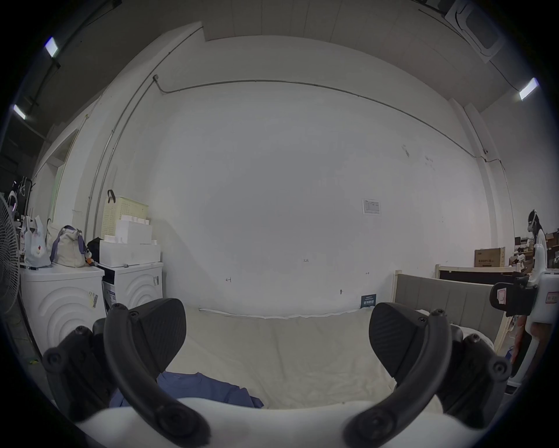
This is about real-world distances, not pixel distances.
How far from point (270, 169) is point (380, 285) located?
1.544m

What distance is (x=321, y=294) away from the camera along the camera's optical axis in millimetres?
1315

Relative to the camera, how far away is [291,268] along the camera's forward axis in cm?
133.7

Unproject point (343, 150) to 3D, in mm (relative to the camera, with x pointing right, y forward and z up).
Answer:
(669, 1539, 779)

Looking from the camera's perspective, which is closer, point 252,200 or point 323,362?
point 323,362

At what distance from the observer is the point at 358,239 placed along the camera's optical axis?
55.39 inches

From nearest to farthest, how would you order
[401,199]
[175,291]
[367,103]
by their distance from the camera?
1. [175,291]
2. [401,199]
3. [367,103]

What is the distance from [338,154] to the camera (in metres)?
1.525

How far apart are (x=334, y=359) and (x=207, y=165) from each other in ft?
5.776

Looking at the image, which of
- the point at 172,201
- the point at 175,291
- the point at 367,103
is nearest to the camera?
the point at 175,291

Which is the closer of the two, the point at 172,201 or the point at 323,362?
the point at 323,362

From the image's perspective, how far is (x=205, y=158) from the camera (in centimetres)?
144.1

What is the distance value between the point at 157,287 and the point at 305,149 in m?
1.832

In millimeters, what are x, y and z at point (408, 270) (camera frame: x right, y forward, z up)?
(1389, 1389, -498)

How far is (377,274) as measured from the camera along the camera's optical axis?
1366 mm

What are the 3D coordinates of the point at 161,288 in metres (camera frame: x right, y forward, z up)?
(-1.009, 1.107, -0.550)

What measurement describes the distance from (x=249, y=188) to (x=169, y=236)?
0.871 meters

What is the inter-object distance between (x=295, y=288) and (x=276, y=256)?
313mm

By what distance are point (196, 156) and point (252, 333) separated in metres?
1.620

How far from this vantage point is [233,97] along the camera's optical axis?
62.42 inches

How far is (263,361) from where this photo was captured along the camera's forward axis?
1.920 feet

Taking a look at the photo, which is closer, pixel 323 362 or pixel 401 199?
pixel 323 362

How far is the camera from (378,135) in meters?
1.619
